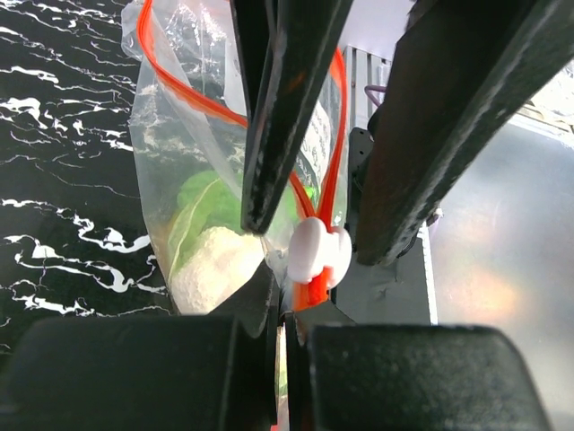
Input: How far is the spot at pixel (x=502, y=160) from where the picture was taken?
1: 31.0 centimeters 2: 60.8 centimeters
Output: 2: 60.8 centimeters
Input: What's the depth to the spot at pixel (x=392, y=220)?
1: 16.2 centimeters 2: 7.7 centimeters
Output: 2: 7.7 centimeters
Input: If I'm looking through this camera, how far away is the spot at pixel (x=91, y=92)?
1: 387.4 centimeters 2: 89.5 centimeters 3: 43.0 centimeters 4: 186.2 centimeters
Output: 3: 43.0 centimeters
Input: I'd like to know which is nearer the camera: the spot at pixel (x=3, y=169) or the spot at pixel (x=70, y=350).
1: the spot at pixel (x=3, y=169) 2: the spot at pixel (x=70, y=350)
Output: 2: the spot at pixel (x=70, y=350)
